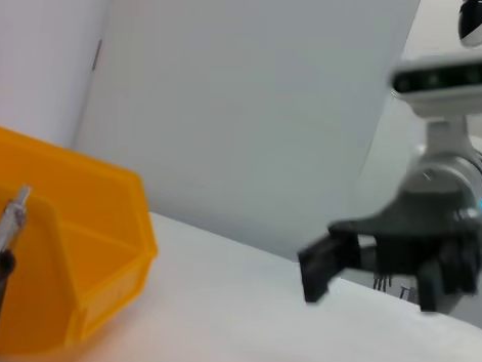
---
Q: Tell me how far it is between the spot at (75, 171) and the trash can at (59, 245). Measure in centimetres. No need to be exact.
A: 14 centimeters.
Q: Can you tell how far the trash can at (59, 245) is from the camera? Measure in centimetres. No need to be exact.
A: 40 centimeters.
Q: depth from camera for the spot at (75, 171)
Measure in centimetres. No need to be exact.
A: 53 centimeters.
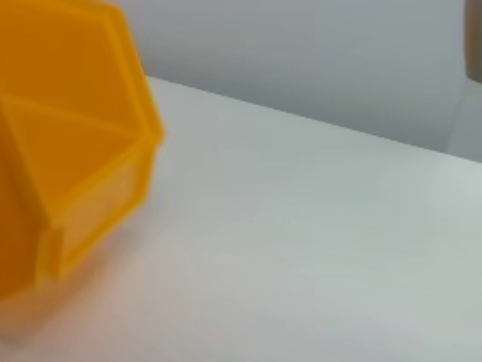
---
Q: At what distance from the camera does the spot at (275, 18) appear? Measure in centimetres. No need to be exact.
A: 86 centimeters.
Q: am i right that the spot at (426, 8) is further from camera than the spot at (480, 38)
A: Yes.
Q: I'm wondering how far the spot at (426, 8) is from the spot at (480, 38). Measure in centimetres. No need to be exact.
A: 54 centimeters.
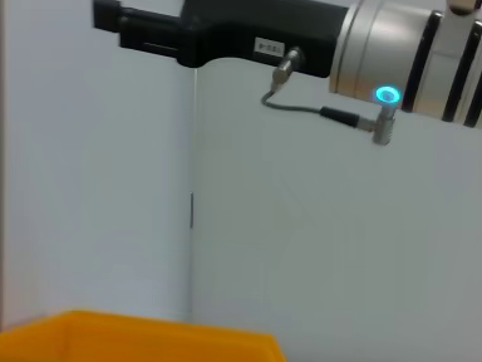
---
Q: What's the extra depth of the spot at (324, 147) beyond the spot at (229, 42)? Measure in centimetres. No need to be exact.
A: 38 centimeters.
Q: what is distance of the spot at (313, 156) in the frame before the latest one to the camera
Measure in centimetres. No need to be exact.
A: 76 centimeters.
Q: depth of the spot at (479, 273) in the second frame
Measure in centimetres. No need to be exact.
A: 62 centimeters.
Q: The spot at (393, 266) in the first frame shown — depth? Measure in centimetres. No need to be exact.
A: 39 centimeters.
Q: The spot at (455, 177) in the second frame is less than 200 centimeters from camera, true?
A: Yes.
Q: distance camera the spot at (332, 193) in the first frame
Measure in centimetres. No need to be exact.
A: 85 centimeters.
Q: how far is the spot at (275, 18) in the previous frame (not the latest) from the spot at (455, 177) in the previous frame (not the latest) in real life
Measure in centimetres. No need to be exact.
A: 21 centimeters.
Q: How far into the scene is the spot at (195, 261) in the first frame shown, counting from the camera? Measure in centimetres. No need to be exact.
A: 72 centimeters.
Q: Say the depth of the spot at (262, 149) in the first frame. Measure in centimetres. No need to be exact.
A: 85 centimeters.
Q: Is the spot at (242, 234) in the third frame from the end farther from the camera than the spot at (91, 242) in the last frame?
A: Yes.
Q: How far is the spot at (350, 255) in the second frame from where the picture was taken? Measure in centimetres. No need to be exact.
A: 61 centimeters.
